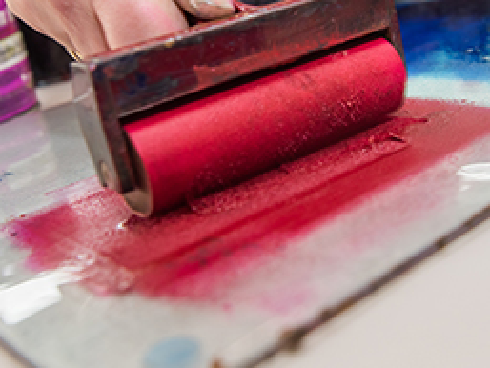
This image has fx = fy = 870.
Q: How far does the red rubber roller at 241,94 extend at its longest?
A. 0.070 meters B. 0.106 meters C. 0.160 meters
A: B
